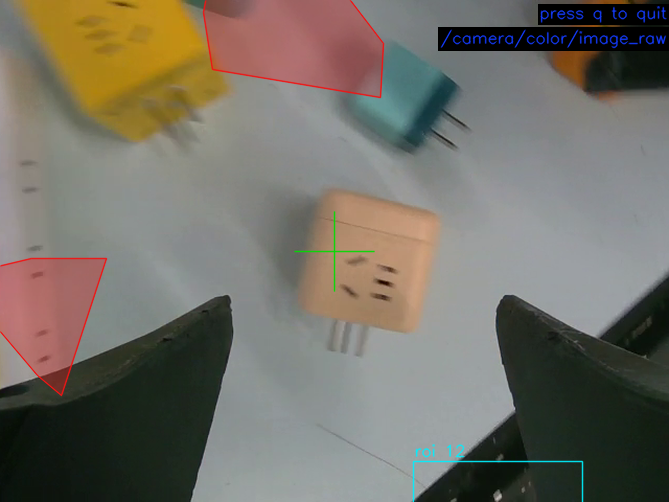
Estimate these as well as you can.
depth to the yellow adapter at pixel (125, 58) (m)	0.19
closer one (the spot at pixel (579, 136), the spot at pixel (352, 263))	spot at pixel (352, 263)
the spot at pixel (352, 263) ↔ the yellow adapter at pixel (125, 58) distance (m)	0.13
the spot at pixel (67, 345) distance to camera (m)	0.25
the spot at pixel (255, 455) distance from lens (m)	0.25
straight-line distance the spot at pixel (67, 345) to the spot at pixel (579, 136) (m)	0.31
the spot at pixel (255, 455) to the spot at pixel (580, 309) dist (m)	0.21
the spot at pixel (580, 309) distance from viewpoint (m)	0.26
